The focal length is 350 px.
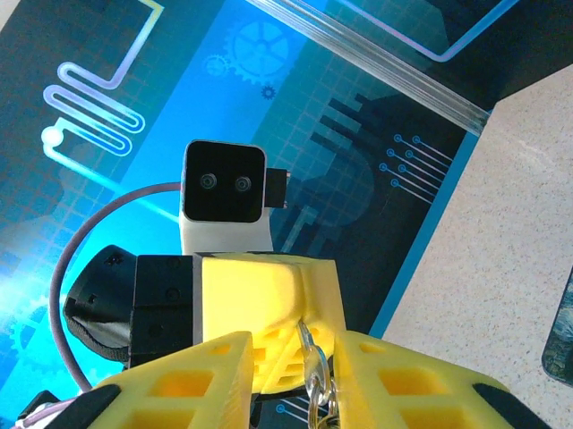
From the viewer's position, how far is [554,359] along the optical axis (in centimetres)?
26.1

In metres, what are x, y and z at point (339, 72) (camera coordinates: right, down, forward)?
(0.114, -0.321, 0.769)

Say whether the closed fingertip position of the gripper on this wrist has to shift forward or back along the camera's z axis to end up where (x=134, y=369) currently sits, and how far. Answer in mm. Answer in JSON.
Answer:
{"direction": "back", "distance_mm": 22}

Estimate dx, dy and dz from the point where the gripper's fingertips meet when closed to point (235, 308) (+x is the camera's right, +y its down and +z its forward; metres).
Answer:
(-0.018, -0.007, 0.015)

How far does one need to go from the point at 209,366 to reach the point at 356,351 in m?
0.032

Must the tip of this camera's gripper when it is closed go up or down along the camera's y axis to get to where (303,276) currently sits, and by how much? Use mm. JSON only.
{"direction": "up", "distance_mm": 18}

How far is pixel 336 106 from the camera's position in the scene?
0.766 m

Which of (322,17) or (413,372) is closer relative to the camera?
(413,372)

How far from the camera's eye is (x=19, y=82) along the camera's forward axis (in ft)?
2.290

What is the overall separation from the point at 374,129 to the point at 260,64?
284 mm

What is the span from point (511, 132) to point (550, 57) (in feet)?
0.406

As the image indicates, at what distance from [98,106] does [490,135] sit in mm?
785

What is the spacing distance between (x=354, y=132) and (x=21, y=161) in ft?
2.250

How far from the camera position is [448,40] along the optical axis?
2.081 ft

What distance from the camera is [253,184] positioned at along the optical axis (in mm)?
189

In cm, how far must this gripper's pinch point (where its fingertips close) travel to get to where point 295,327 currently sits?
1.0

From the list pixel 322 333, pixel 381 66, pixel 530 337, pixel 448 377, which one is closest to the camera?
pixel 448 377

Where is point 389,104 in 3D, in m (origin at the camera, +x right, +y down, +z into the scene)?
(0.227, -0.254, 0.778)

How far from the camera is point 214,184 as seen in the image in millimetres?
182

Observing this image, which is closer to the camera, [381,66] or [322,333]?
[322,333]

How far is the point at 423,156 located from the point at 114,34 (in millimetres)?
713

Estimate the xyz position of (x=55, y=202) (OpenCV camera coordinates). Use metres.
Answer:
(-0.465, -0.031, 0.697)

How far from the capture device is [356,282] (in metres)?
0.753

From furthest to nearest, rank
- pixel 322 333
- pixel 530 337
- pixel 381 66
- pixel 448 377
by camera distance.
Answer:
pixel 381 66 → pixel 530 337 → pixel 322 333 → pixel 448 377

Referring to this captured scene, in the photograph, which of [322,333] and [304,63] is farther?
[304,63]

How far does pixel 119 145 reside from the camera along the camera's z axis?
716mm

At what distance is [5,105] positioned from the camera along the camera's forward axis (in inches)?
27.28
